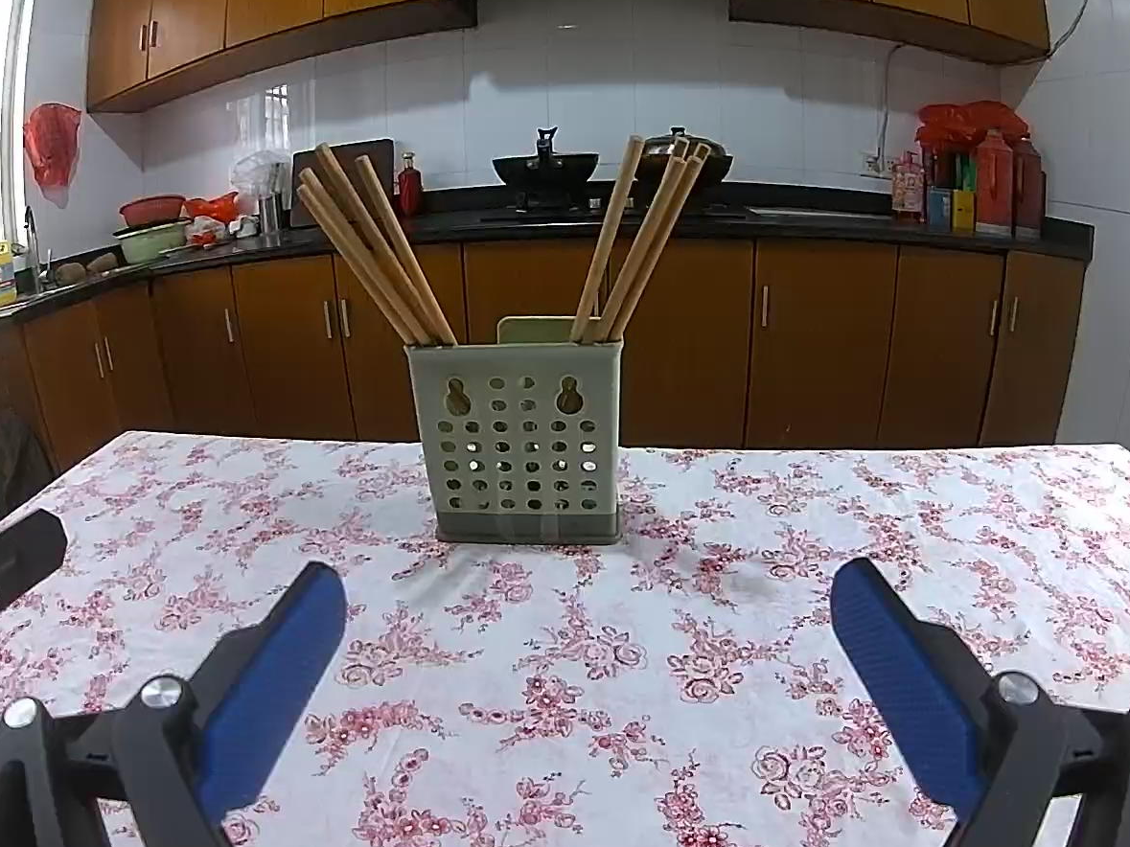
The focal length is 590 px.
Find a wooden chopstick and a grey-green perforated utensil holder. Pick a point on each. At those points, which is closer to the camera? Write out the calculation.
Wooden chopstick: pixel (616, 218), depth ≈ 29.2 cm
Grey-green perforated utensil holder: pixel (520, 417), depth ≈ 36.8 cm
Comparison: 29.2 < 36.8
Closer to the camera: wooden chopstick
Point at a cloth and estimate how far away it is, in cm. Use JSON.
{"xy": [611, 785], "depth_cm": 22.1}
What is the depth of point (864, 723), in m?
0.239
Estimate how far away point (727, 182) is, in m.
1.932
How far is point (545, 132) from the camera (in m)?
1.551
